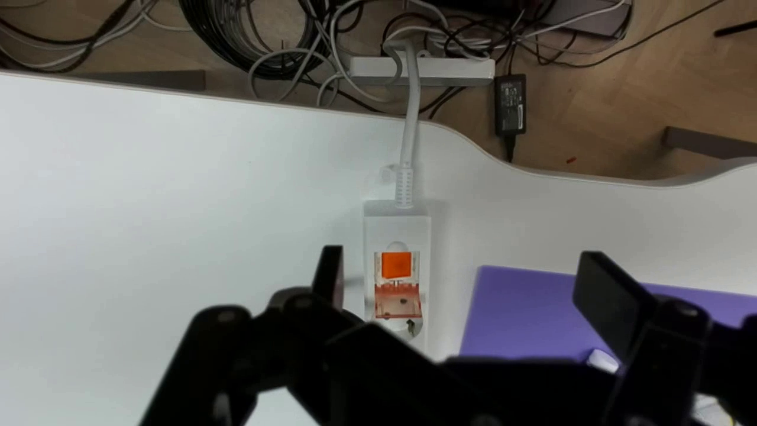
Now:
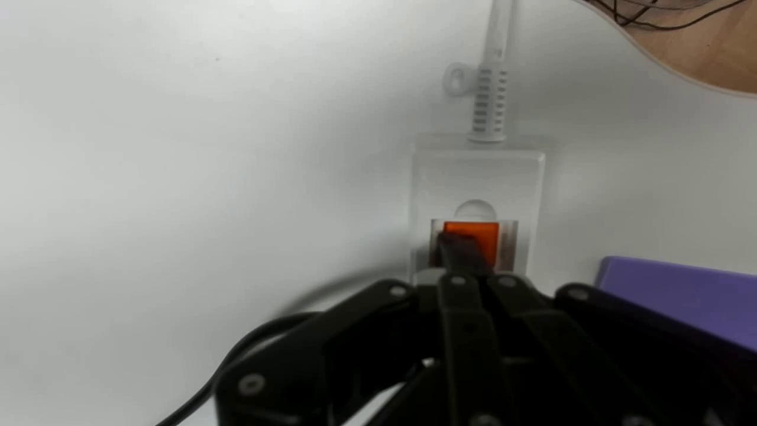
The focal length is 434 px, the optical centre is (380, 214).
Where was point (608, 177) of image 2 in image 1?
[476, 221]
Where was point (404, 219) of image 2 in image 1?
[362, 249]
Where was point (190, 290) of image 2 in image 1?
[230, 297]
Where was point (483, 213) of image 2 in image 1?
[402, 247]
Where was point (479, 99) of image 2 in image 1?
[398, 186]
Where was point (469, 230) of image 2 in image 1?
[395, 256]
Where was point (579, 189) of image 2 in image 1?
[461, 228]
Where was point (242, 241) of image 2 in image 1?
[263, 266]
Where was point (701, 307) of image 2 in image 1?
[538, 293]
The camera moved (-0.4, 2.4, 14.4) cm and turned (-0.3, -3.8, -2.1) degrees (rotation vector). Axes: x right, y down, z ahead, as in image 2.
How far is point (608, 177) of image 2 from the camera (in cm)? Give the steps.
In image 1: (476, 221)
Lens distortion: small
Corrected for the turn = (476, 221) rotated by (0.3, 3.8, 2.1) degrees = (506, 223)
Disparity in x = 506 - 608 = -102 px
Pixels from centre = 506 - 380 = 126 px
Depth = (focal length × move right - pixels from centre × move ahead) / disparity = (434 × (-0.4) - 126 × 14.4) / (-102) = (-173.6 - 1814.4) / (-102) = -1988 / (-102) = 19.5 cm
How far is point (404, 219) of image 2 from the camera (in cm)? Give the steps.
In image 1: (362, 249)
Lens distortion: small
Corrected for the turn = (362, 249) rotated by (0.3, 3.8, 2.1) degrees = (390, 247)
Disparity in y = 247 - 219 = 28 px
Pixels from centre = 247 - 214 = 33 px
Depth = (focal length × move down - pixels from centre × move ahead) / disparity = (434 × 2.4 - 33 × 14.4) / 28 = (1041.6 - 475.2) / 28 = 566.4 / 28 = 20.2 cm
